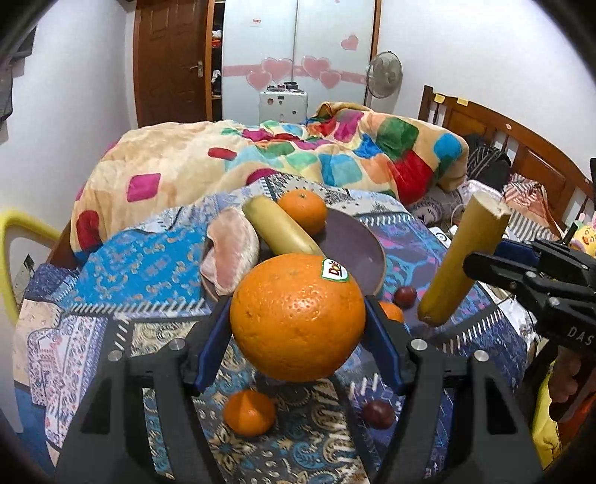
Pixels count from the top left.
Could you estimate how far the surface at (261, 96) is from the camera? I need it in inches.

56.0 in

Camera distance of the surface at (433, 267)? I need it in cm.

25.2 cm

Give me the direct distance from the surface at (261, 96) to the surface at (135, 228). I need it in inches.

58.6 in

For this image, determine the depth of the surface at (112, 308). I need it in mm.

179 mm

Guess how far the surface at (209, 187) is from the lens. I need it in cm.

47.5 cm

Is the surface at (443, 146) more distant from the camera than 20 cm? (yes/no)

Yes

